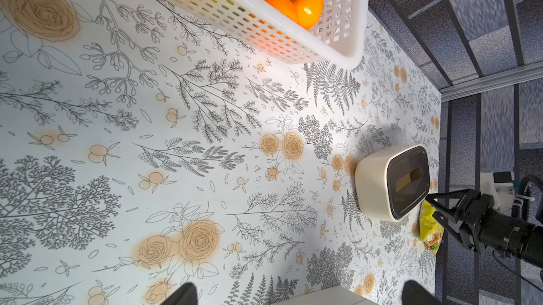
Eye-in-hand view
Would moving the gripper 9 cm in its pointing direction leave it still before the floral table cover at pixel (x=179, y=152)?
A) No B) Yes

B) Yes

am i left of the floral table cover
A) No B) Yes

A) No

Where is the floral table cover vertically relative to where my hand is pointing, in the wrist camera image in cm?

up: 0.4 cm

